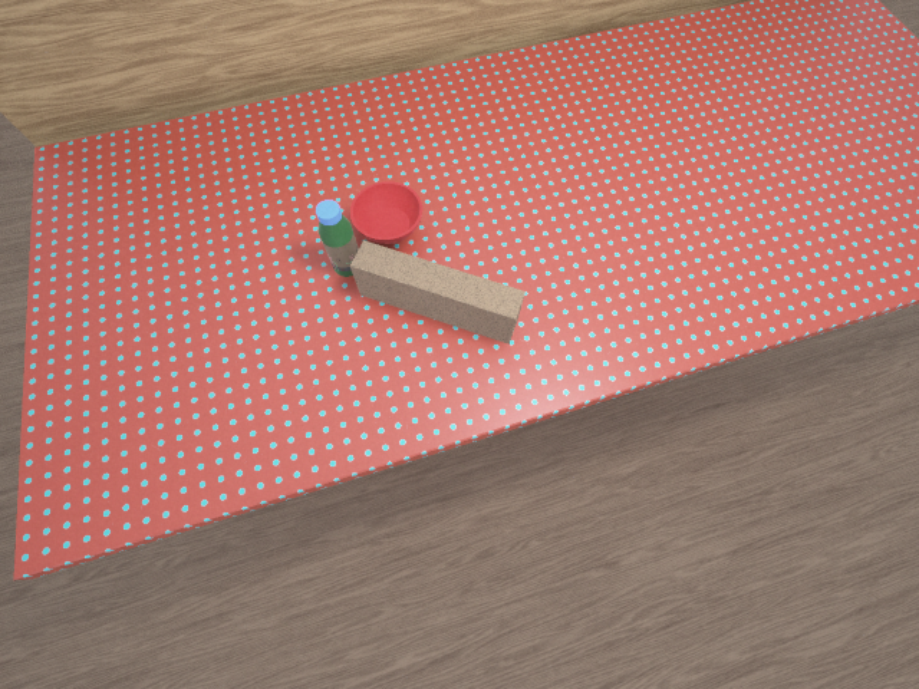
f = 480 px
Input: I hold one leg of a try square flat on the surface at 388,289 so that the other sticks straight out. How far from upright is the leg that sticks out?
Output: 90 degrees
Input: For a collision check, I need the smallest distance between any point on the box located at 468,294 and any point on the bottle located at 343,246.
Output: 18 millimetres
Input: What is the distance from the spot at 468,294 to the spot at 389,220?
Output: 219 millimetres
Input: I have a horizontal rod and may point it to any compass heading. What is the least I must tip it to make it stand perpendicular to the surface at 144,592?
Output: 90 degrees
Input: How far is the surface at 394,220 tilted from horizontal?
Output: 0 degrees
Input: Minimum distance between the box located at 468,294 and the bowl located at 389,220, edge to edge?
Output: 30 millimetres
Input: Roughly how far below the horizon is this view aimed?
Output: 67 degrees
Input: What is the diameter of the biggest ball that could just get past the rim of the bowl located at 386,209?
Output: 98 millimetres
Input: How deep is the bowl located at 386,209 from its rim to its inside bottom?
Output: 33 millimetres
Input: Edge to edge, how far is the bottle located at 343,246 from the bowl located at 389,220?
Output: 14 millimetres
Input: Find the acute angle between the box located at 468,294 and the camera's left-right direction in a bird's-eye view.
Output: 20 degrees
